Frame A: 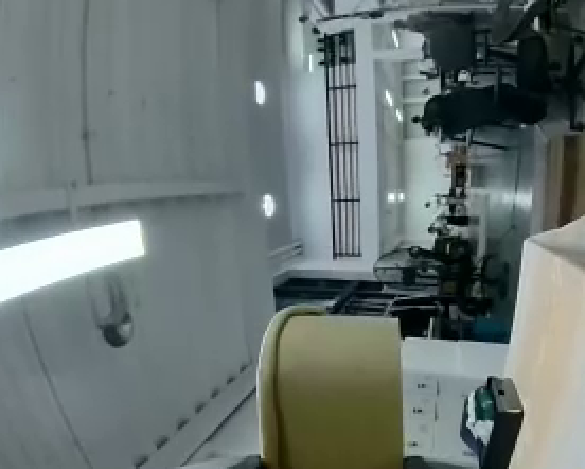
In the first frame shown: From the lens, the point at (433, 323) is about 388 centimeters away.
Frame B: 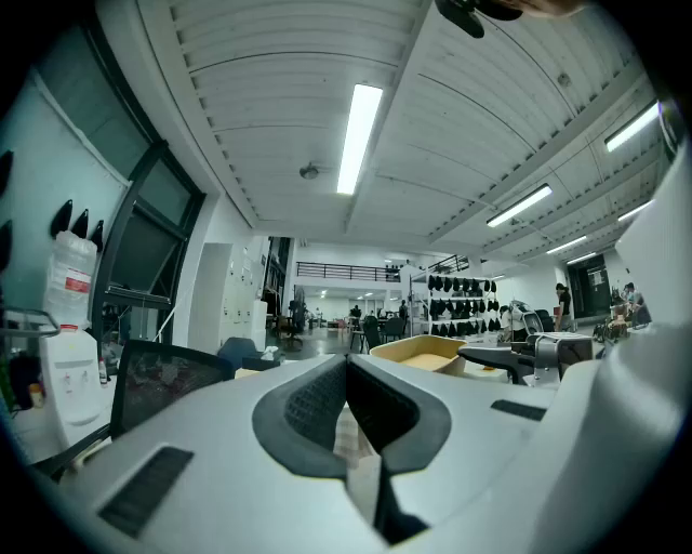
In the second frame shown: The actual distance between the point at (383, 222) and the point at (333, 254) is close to 251 centimeters.
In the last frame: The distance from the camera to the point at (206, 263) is 185 centimeters.
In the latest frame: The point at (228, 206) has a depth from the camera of 237 centimeters.
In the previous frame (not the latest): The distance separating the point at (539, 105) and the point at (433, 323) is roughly 286 centimeters.
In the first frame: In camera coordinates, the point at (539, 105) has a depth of 217 centimeters.
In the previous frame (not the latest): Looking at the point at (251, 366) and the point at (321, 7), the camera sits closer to the point at (321, 7).
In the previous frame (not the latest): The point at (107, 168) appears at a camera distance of 234 centimeters.
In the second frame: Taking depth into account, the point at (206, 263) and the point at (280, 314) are 368 centimeters apart.
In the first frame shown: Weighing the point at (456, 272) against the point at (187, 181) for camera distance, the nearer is the point at (187, 181).
